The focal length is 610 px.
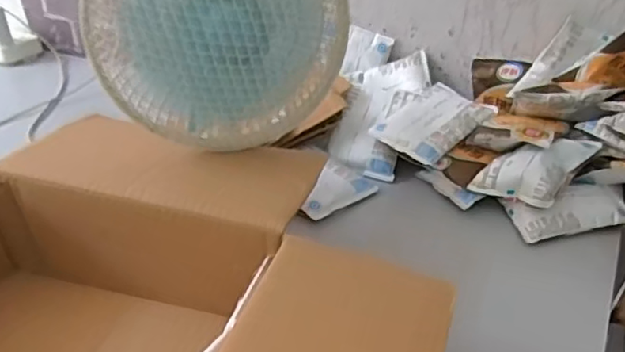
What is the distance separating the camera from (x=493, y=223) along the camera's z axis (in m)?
0.64

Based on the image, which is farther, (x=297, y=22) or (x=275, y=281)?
(x=297, y=22)

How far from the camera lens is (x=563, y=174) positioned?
2.058 ft

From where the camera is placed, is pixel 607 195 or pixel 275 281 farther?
pixel 607 195

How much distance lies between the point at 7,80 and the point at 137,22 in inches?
25.10

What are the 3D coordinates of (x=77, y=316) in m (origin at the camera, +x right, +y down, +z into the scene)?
(-0.202, 0.124, 0.557)

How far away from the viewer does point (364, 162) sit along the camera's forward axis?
0.73 metres

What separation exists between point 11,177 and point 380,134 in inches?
14.64

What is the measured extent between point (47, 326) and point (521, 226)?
45.5 centimetres

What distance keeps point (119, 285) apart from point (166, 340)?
6.5 centimetres

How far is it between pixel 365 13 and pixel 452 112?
0.20 meters

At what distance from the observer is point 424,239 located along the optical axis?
0.63 m

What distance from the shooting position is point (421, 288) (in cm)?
41.7

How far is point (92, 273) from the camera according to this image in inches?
21.99

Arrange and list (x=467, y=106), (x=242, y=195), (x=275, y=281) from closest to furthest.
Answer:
(x=275, y=281) → (x=242, y=195) → (x=467, y=106)

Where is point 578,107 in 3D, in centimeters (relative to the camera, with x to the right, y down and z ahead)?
(29.9, -7.7, 66.1)

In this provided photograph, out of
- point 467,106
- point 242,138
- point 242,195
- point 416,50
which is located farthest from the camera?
point 416,50

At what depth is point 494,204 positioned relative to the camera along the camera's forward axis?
2.174 feet

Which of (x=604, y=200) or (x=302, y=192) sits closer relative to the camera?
(x=302, y=192)

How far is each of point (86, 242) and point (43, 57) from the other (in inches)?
25.63

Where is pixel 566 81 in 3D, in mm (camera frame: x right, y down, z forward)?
(293, -109, 682)

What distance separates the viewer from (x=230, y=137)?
22.92 inches

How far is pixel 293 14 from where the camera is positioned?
59.0 centimetres
